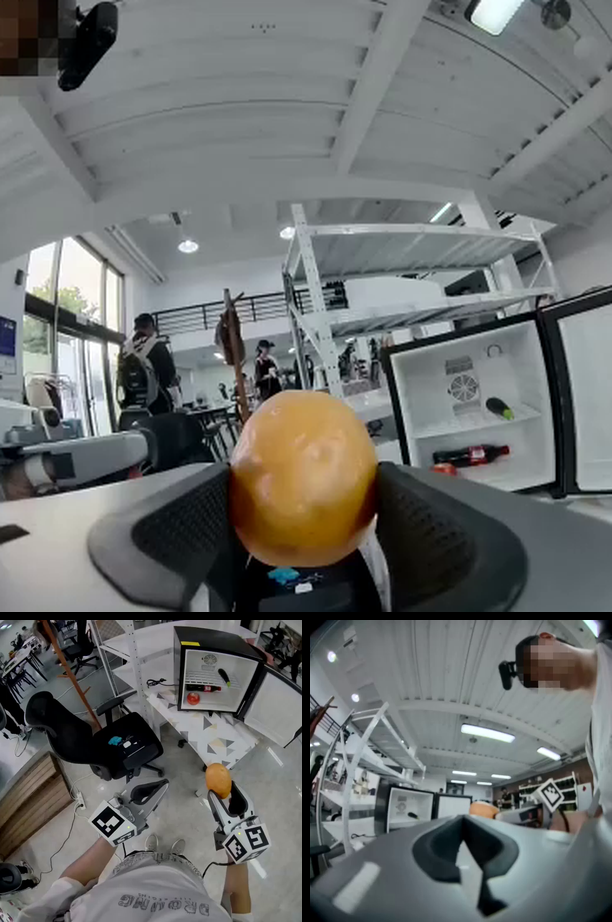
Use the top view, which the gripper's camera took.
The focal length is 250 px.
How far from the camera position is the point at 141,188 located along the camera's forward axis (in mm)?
1651

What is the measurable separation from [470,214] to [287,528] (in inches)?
119.08

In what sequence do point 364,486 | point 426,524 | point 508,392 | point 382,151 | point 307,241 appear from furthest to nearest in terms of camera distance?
point 382,151 > point 307,241 > point 508,392 > point 364,486 > point 426,524

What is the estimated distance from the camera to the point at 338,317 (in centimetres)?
103.7

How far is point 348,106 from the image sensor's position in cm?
155.1

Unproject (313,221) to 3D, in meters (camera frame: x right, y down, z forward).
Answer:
(0.180, -1.848, 5.411)

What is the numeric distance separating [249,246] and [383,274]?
5.387 meters

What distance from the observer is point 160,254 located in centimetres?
603.6

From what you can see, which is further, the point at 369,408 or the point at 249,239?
the point at 249,239

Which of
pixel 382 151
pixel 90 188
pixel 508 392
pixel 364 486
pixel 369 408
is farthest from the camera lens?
pixel 382 151

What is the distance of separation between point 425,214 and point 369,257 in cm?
492.0

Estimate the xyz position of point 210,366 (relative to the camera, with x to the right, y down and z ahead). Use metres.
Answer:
(-2.482, 1.542, 6.063)

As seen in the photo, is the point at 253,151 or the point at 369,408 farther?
the point at 253,151

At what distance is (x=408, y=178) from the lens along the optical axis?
2.174 m

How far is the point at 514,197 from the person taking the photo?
9.010 ft

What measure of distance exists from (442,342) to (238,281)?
22.676 feet

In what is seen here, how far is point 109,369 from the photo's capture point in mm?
4367

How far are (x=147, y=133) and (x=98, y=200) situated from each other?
25.04 inches

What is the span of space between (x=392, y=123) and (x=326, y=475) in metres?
2.375

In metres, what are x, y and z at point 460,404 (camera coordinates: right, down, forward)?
(0.504, 0.305, 0.699)

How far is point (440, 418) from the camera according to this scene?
2.359 ft

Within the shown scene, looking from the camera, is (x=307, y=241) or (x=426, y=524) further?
(x=307, y=241)

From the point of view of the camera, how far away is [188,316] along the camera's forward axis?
262.35 inches
